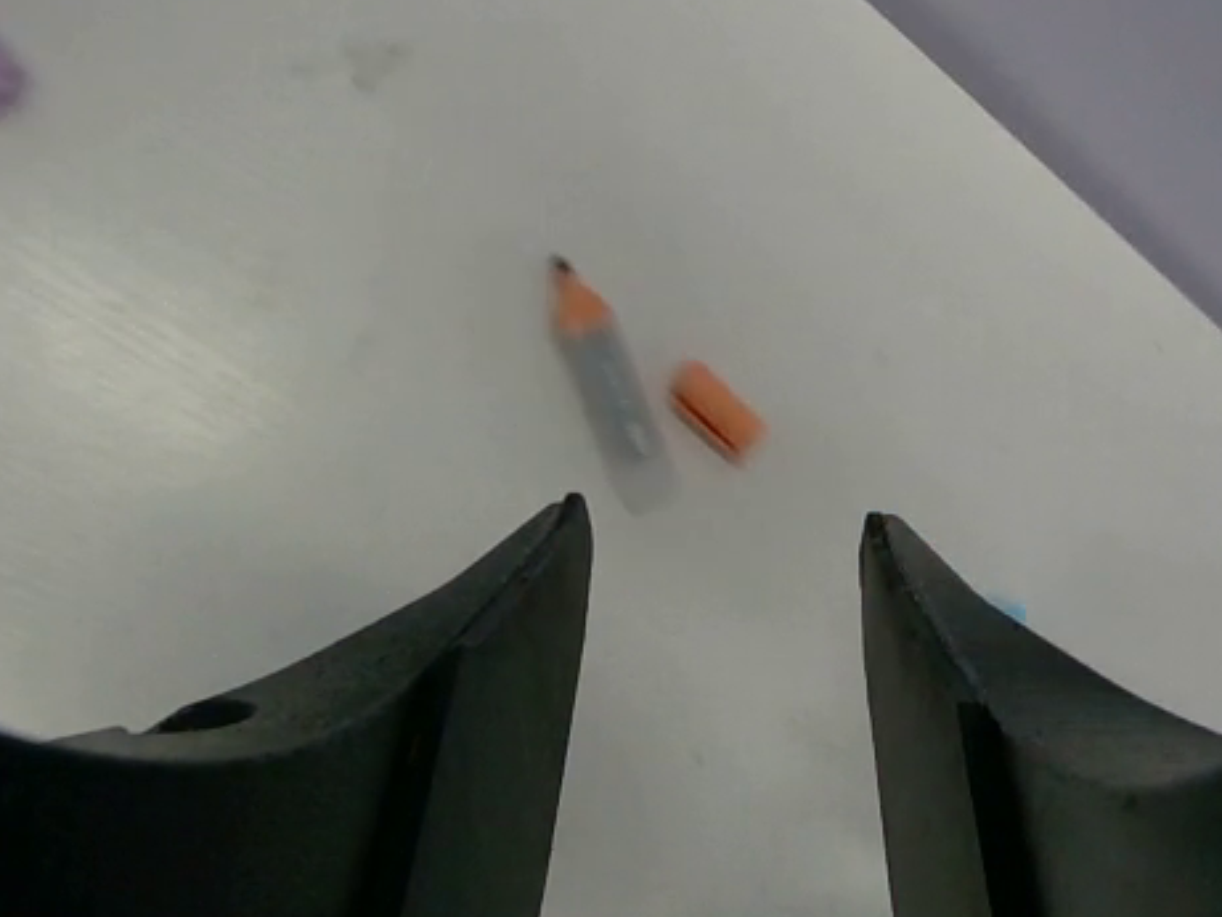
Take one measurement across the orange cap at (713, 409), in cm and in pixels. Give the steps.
Actual size ~ 4.2 cm
Opposite edges: (674, 376), (753, 444)
Size in the image = sqrt((753 - 674)**2 + (444 - 376)**2) = 104 px
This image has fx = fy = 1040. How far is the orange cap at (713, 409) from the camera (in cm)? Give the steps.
Depth = focal length * actual size / size in the image = 1040 * 4.2 / 104 = 42.0 cm
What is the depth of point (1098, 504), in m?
0.544
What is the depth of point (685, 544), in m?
0.429
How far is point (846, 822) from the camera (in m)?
0.457
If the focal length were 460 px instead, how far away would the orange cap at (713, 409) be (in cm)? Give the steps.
Depth = focal length * actual size / size in the image = 460 * 4.2 / 104 = 18.6 cm
